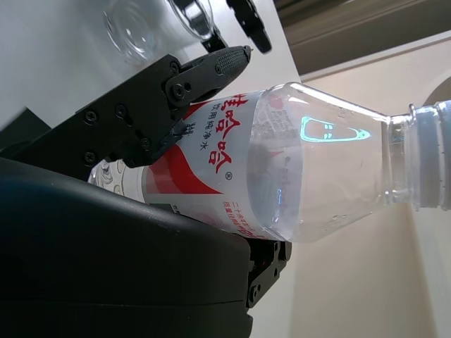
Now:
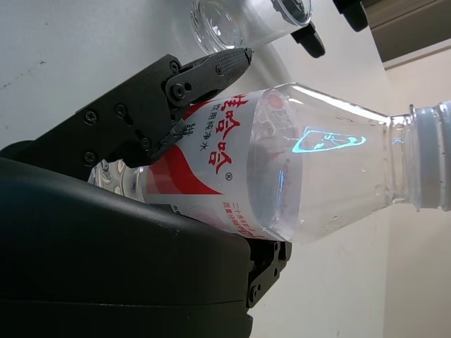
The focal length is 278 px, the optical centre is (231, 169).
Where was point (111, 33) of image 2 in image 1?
[20, 30]
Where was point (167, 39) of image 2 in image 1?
[81, 41]
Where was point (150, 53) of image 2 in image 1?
[62, 53]
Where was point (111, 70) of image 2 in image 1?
[19, 65]
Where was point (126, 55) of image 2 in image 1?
[36, 53]
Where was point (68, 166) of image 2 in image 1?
on the gripper
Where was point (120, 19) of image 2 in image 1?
[29, 17]
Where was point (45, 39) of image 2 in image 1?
out of view
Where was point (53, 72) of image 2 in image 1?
out of view
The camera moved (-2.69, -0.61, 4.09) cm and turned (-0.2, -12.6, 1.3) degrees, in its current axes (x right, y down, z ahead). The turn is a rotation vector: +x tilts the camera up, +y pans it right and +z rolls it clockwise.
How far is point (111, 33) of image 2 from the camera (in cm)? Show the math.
In image 1: (20, 30)
Lens distortion: small
Without the rotation = (20, 30) rotated by (0.2, 12.6, -1.3) degrees = (101, 50)
Shift in y = 50 - 33 = 17 px
Pixels from centre = 50 - 169 = -119 px
Depth = (focal length * move down - pixels from centre * move ahead) / shift = (278 * (-0.61) - (-119) * 4.09) / 17 = (-169.58 - (-486.71)) / 17 = 317.13 / 17 = 18.7 cm
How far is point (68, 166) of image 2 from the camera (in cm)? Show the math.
In image 1: it moves with the camera, so can't triangulate
Estimated depth ≈ 6.9 cm
